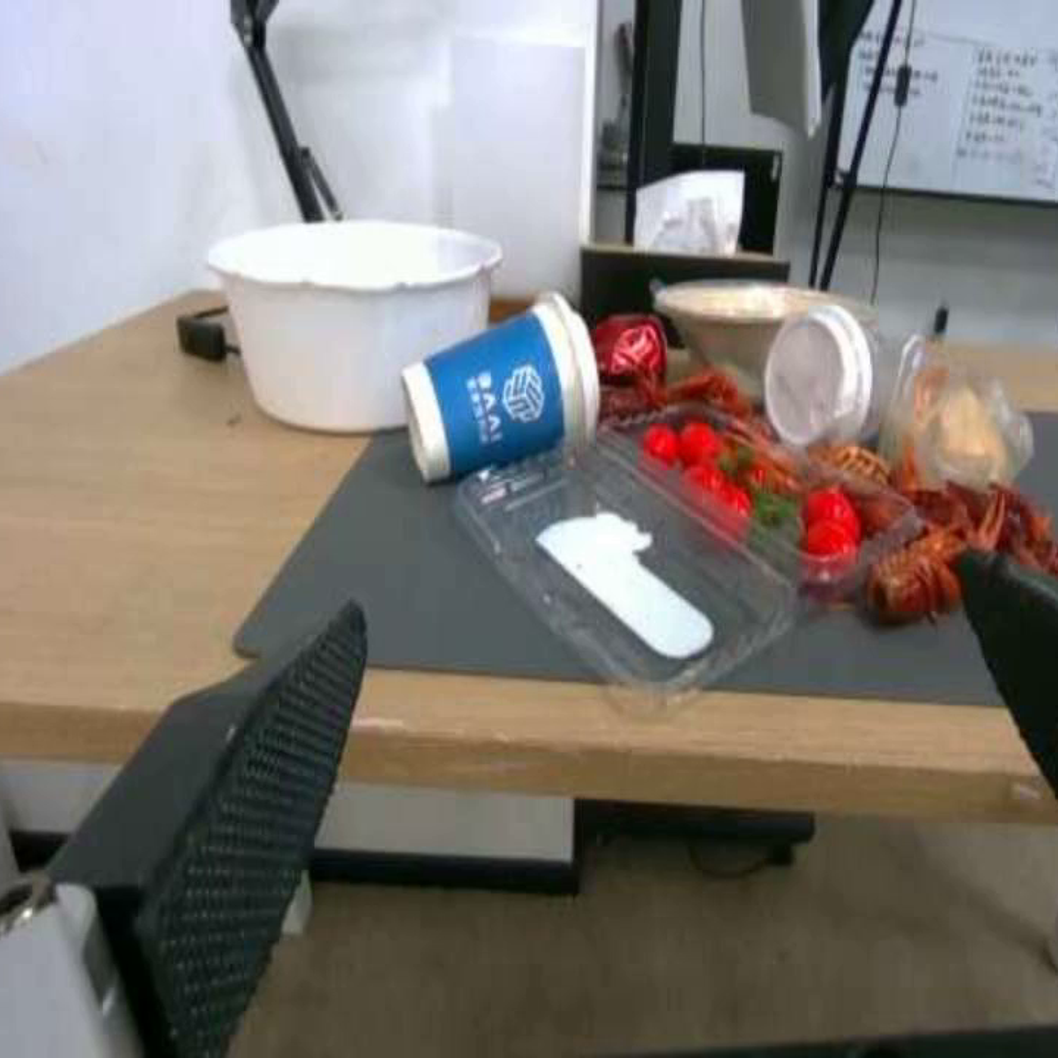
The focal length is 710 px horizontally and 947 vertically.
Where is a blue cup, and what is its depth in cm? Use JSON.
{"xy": [510, 394], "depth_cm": 44.6}
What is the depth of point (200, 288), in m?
0.853
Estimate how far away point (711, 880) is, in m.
1.206
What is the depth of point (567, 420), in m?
0.461
